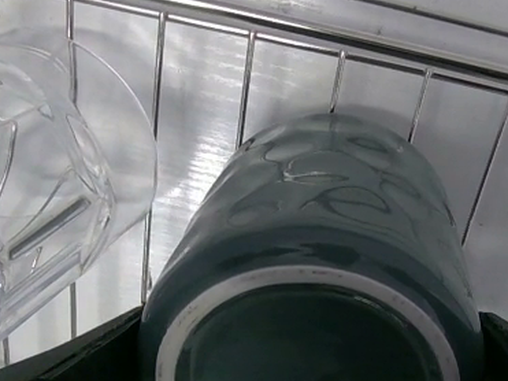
The black mug at pixel (311,337) lies roughly 4.2 cm from the fingertips.
